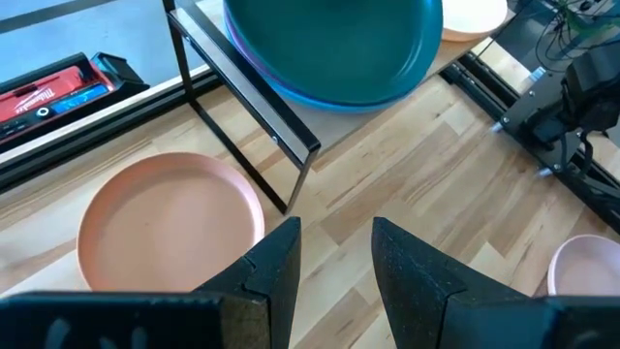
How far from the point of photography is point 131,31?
1512 mm

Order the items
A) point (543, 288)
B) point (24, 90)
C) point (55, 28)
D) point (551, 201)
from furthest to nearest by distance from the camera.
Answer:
point (55, 28) → point (24, 90) → point (551, 201) → point (543, 288)

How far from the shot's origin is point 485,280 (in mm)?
64

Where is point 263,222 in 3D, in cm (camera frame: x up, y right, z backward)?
(-5.2, -5.5, -36.3)

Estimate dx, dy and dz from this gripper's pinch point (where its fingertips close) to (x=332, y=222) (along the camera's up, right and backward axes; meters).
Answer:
(-0.038, 0.016, -0.290)

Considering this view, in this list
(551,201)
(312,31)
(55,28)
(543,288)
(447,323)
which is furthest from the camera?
(55,28)

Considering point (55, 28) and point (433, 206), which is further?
point (55, 28)

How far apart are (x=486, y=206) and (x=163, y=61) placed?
151.8cm

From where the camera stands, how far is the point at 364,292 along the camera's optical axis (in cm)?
37.1

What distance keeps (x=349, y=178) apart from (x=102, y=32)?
1627mm

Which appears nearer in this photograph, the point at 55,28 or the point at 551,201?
the point at 551,201

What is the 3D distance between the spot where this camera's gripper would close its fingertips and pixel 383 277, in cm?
2.3

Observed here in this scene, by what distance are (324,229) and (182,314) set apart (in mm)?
363

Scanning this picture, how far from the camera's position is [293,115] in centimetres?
23.2

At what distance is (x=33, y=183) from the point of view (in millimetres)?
338

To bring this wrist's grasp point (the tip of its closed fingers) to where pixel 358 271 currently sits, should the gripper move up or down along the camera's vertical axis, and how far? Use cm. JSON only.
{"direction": "down", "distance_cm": 9.6}

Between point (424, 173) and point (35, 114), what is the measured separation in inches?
38.87

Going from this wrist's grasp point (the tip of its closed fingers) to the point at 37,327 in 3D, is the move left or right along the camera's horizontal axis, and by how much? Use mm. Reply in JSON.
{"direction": "left", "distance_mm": 41}

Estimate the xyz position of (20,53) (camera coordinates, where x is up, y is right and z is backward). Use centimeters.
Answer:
(52.9, -124.9, -133.4)

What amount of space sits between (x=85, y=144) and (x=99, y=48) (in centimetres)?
140.6

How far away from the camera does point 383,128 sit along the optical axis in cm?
48.5

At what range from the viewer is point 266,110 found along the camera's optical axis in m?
0.259

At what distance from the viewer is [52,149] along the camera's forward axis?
0.344 metres

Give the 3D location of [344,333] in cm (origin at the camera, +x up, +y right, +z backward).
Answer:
(-17.3, 3.6, -34.7)

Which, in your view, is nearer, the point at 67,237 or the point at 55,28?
the point at 67,237

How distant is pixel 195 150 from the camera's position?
39.8cm

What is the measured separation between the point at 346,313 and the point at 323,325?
30 millimetres
